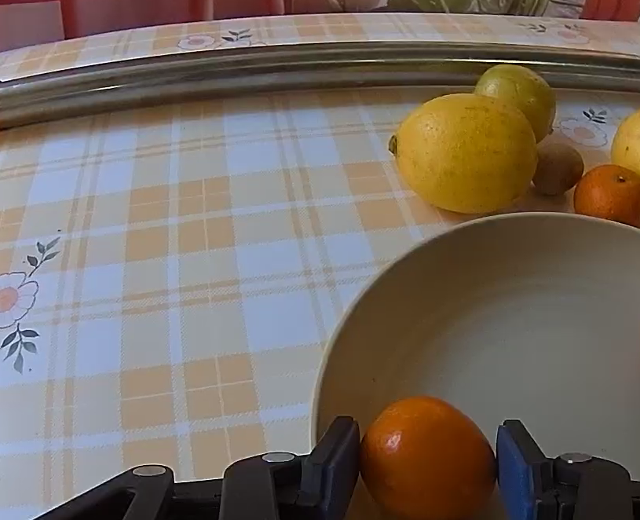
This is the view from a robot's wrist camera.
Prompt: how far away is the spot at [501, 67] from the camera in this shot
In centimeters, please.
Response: 28.6 centimeters.

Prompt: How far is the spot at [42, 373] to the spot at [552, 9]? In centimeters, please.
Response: 76.9 centimeters.

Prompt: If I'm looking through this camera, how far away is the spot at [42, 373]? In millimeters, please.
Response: 203 millimeters.

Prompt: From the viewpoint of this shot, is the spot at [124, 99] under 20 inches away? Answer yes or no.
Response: Yes.

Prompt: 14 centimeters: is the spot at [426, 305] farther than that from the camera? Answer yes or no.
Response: Yes.

